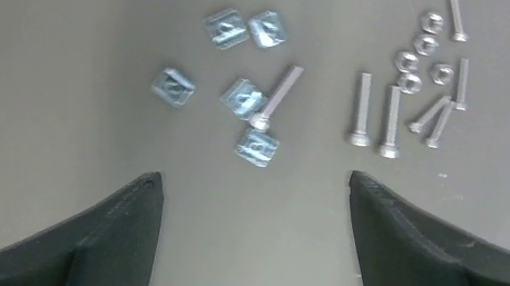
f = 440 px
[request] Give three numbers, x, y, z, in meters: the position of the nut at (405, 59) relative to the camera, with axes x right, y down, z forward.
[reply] (0.103, -0.045, 0.292)
